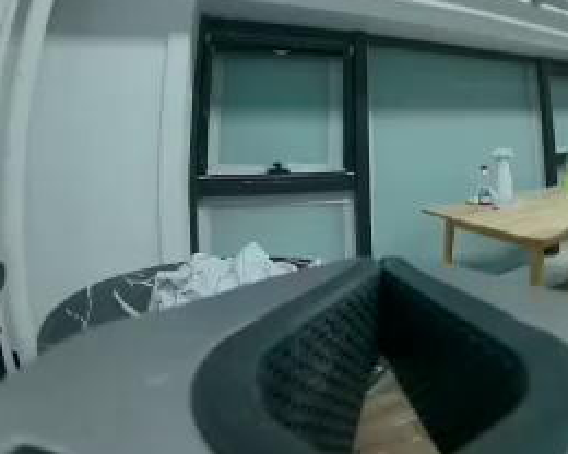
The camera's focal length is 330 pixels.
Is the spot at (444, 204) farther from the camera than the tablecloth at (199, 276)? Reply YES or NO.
YES.
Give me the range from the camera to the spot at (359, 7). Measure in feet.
4.5 ft.
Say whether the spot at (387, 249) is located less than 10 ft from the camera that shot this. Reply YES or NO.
YES.
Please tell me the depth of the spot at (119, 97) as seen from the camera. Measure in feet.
4.4 ft.
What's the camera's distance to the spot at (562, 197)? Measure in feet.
4.6 ft.
